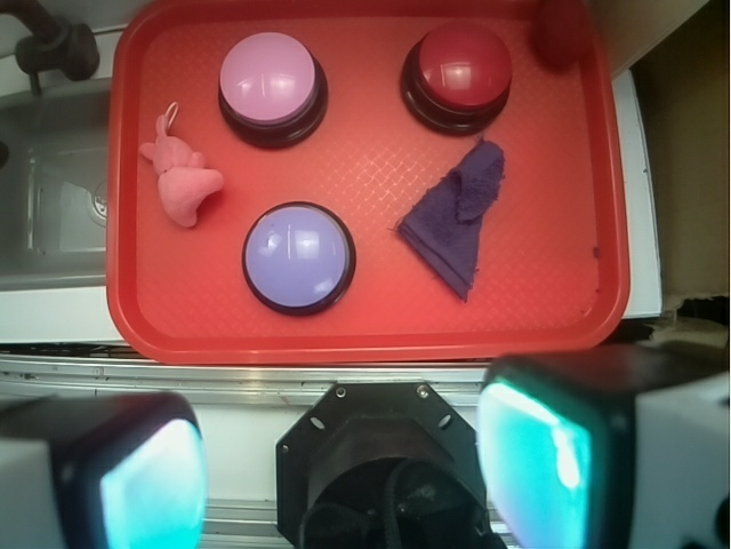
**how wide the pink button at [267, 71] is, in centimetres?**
7.3 centimetres.

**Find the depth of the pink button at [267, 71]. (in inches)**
11.3 inches.

